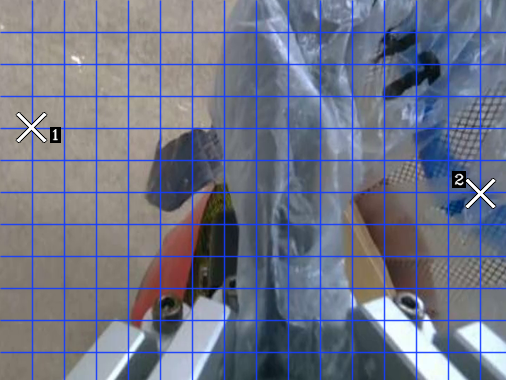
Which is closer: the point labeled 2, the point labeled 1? The point labeled 2
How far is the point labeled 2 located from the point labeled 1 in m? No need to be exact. Roughly 0.50 metres
